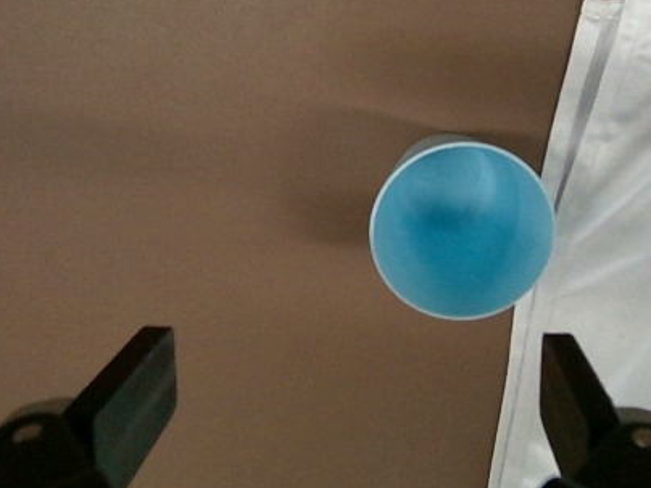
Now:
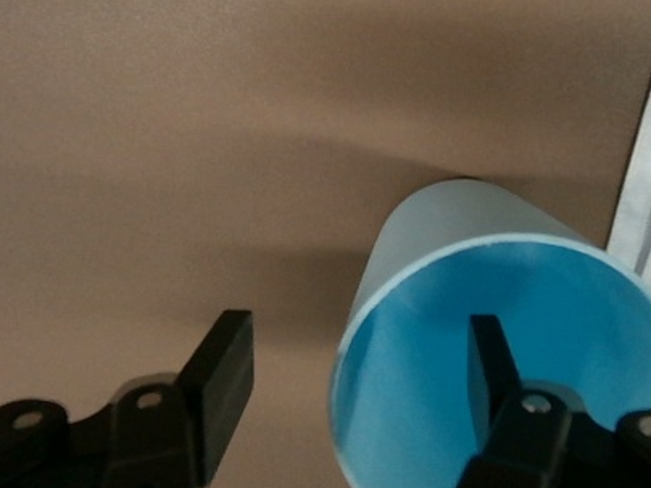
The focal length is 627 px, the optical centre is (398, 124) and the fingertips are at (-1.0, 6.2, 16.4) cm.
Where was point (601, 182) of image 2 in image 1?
[536, 136]
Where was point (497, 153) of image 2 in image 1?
[469, 118]
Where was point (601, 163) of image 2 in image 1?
[535, 124]
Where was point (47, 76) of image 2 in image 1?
[194, 71]
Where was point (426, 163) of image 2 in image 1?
[425, 124]
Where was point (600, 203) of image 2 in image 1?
[535, 149]
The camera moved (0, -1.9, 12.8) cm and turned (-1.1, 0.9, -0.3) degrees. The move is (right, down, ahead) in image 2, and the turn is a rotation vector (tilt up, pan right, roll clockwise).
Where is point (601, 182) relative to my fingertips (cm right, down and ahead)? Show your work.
Same point in image 1: (536, 136)
Lens distortion: small
Without the rotation = (536, 136) rotated by (1.1, -0.9, 0.3) degrees = (526, 125)
Disparity in x = 526 - 601 = -75 px
Pixels from centre = 526 - 398 = 128 px
Depth = (focal length * move right - pixels from centre * move ahead) / disparity = (627 * 0 - 128 * 12.8) / (-75) = (0 - 1638.4) / (-75) = -1638.4 / (-75) = 21.8 cm
Right of the camera = (x - centre x) * depth / focal length = (601 - 398) * 21.8 / 627 = 7.1 cm
Down from the camera = (y - centre y) * depth / focal length = (182 - 124) * 21.8 / 627 = 2.0 cm
Offset = (right, down, depth) - fingertips = (7.1, 2.0, 21.8) - (-1.0, 6.2, 16.4) = (8.1, -4.2, 5.4) cm
Would closing now pinch that exact spot? no
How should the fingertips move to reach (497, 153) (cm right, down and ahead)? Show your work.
Same point in image 1: (469, 118)
Lens distortion: small
Without the rotation = (469, 118) rotated by (1.1, -0.9, 0.3) degrees = (459, 106)
Disparity in y = 106 - 153 = -47 px
Pixels from centre = 106 - 124 = -18 px
Depth = (focal length * move down - pixels from centre * move ahead) / disparity = (627 * (-1.9) - (-18) * 12.8) / (-47) = (-1191.3 - (-230.4)) / (-47) = -960.9 / (-47) = 20.4 cm
Right of the camera = (x - centre x) * depth / focal length = (497 - 398) * 20.4 / 627 = 3.2 cm
Down from the camera = (y - centre y) * depth / focal length = (153 - 124) * 20.4 / 627 = 0.9 cm
Offset = (right, down, depth) - fingertips = (3.2, 0.9, 20.4) - (-1.0, 6.2, 16.4) = (4.2, -5.3, 4.0) cm
Would closing now pinch that exact spot? no
